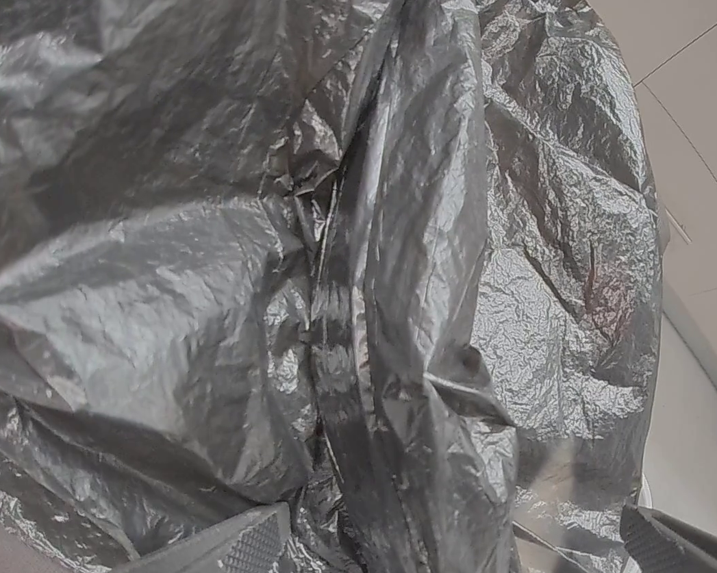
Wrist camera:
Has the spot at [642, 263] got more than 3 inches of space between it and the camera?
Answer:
yes
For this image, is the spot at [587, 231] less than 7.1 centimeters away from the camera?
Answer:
no
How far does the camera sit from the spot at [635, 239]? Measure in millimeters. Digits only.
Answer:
107
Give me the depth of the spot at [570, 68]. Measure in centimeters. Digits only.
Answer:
13.0
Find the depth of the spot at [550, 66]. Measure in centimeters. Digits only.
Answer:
13.4
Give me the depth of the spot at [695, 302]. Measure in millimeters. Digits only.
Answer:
575
